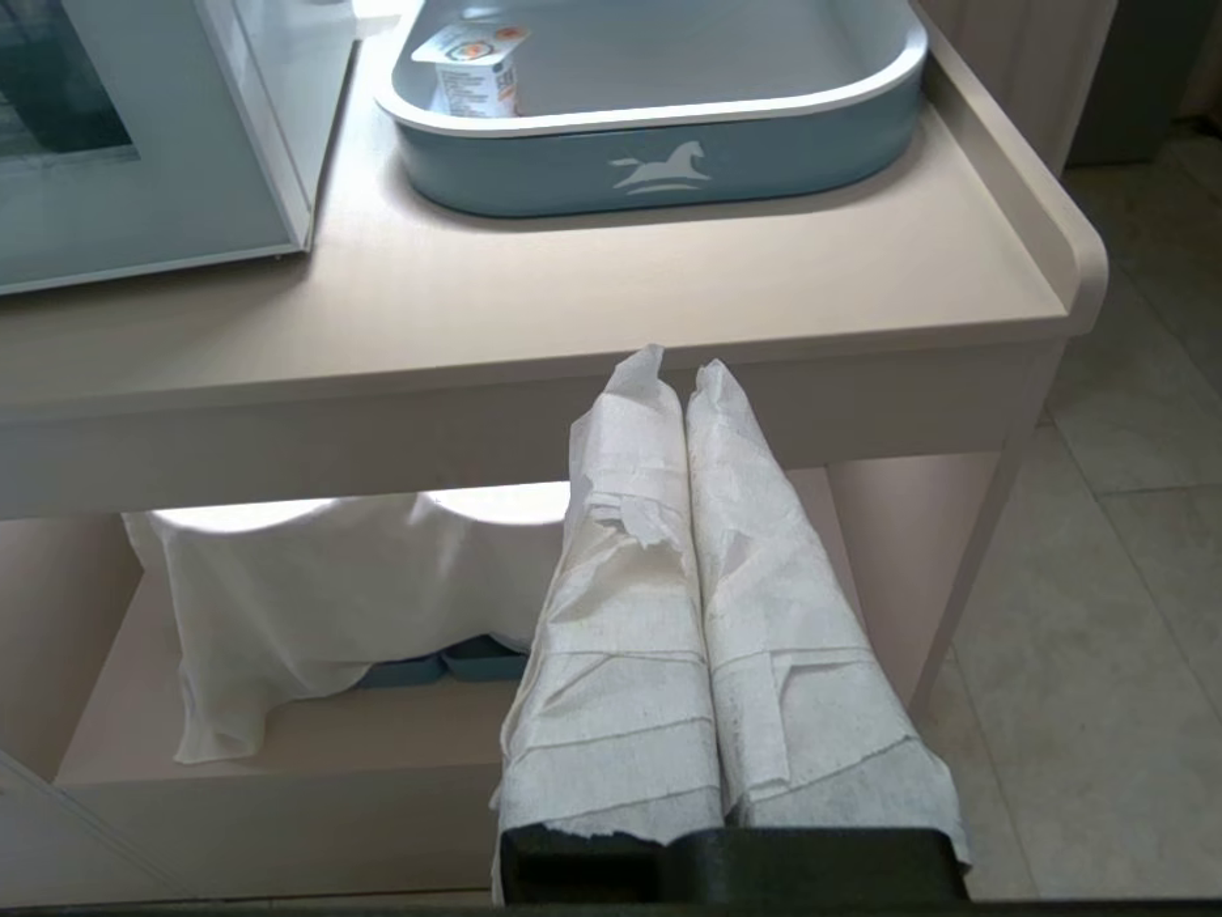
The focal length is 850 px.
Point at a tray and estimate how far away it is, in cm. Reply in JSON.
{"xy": [629, 115], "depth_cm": 47.2}
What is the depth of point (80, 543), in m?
0.886
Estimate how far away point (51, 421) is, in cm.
44.9
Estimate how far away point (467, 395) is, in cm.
44.0
